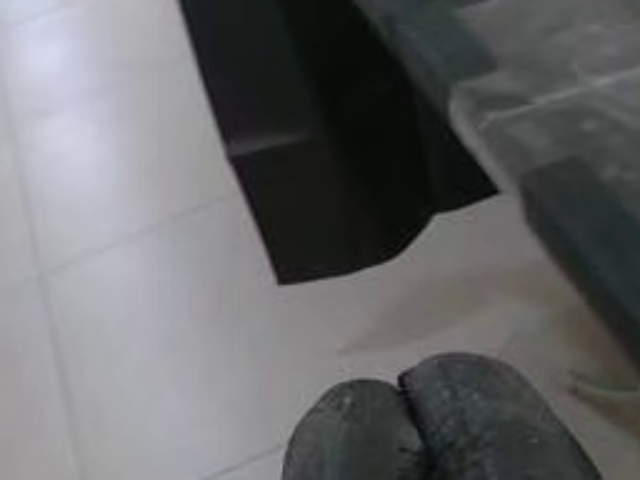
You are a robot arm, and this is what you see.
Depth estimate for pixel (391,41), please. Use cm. 39.4 centimeters.
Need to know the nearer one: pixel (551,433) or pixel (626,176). Pixel (551,433).
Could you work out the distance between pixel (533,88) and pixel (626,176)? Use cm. 5.8 centimeters.
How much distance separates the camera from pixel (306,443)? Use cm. 8.4 centimeters.
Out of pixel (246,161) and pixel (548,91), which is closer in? Pixel (548,91).
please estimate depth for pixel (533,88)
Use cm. 32.0 centimeters.
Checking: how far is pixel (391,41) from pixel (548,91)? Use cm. 9.5 centimeters.
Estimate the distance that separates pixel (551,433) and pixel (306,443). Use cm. 2.0 centimeters.
